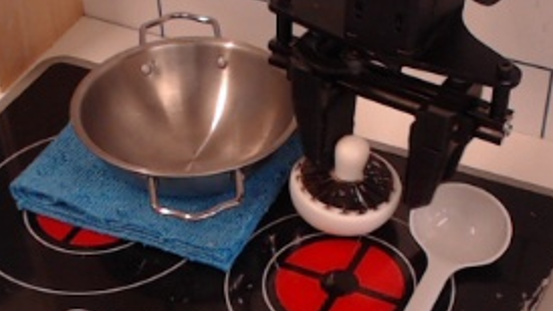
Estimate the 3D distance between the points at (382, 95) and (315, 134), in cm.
3.4
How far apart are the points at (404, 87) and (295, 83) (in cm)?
4.4
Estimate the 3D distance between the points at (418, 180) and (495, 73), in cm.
5.5
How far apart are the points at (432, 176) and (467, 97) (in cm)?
3.4
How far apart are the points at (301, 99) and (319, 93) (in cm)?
1.0
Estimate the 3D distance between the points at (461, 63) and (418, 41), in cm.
1.7
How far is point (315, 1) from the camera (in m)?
0.47
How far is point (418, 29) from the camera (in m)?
0.44
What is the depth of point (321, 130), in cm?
48.9
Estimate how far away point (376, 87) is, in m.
0.47
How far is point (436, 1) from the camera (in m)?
0.44
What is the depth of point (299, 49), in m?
0.47
